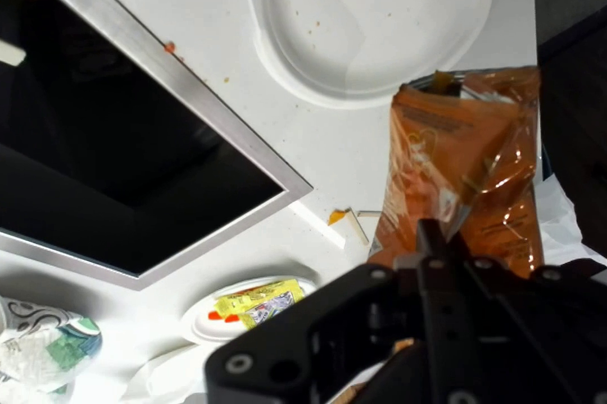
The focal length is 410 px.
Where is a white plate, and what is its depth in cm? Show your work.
Position in the image: (345, 48)
Endpoints: (257, 54), (463, 54)
Span in the image = 463 − 257 = 206 px
Actual span ≈ 12.8 cm
Depth = focal length × actual span ÷ span in the image = 410 × 12.8 ÷ 206 = 25.5 cm
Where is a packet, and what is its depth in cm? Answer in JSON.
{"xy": [462, 153], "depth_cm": 14.8}
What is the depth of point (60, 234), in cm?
28.7
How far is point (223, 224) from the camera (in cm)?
33.8
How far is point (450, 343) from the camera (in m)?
0.09
